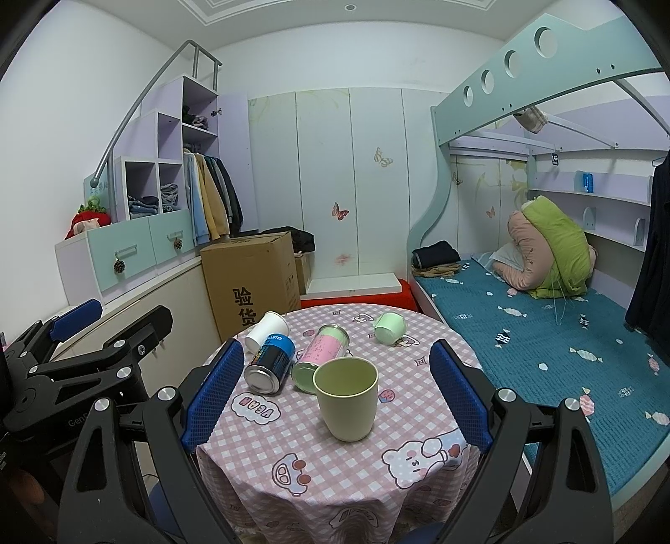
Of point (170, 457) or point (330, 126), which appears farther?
point (330, 126)

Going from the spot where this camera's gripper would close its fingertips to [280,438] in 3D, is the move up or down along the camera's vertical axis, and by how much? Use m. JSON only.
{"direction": "down", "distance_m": 0.203}

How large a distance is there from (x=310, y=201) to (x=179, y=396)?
1868 millimetres

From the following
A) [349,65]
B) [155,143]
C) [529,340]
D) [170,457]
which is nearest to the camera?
[170,457]

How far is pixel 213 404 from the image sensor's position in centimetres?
8.0

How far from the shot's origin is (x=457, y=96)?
1125mm

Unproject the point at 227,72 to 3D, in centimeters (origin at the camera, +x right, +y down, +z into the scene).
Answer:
(-89.7, -166.4, 153.6)

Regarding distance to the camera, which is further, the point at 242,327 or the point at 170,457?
the point at 242,327

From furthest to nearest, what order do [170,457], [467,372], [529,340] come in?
[529,340], [467,372], [170,457]

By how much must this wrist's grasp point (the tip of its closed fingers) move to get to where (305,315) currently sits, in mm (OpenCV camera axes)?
(-81, 83, 572)

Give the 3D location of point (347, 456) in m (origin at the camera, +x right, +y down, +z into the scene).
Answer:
(0.017, 0.241, 0.274)

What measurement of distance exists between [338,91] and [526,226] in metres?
1.61

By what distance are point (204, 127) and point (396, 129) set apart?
1.42 meters

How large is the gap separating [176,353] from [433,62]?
8.631ft

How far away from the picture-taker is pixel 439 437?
27.8cm

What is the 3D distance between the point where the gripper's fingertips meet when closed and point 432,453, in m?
0.27

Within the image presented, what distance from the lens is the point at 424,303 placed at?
59.66 inches

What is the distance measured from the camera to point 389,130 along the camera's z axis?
65.60 inches

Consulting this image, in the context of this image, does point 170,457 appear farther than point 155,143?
No

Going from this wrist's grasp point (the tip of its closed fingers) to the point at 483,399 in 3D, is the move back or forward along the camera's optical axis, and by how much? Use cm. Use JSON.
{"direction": "back", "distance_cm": 6.0}

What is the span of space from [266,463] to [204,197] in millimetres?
1441

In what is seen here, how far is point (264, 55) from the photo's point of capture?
149.7 centimetres

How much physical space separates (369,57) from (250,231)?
1.70 metres

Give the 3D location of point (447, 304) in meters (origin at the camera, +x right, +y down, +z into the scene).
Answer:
(0.591, 0.174, 1.265)

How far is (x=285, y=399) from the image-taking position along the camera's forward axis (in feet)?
1.28

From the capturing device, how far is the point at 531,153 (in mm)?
1549

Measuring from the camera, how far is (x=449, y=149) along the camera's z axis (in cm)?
164.0
